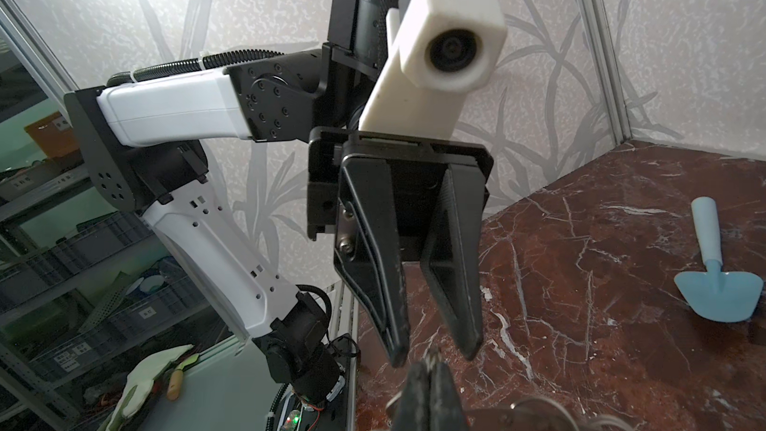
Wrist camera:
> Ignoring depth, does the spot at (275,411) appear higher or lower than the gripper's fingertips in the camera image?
lower
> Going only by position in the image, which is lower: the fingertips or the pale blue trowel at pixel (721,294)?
the fingertips
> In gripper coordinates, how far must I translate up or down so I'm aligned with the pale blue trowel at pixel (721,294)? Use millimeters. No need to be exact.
down 159
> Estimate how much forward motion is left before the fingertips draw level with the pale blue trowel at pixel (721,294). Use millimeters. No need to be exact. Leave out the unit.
197
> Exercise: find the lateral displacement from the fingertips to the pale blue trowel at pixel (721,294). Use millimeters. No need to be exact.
right 325
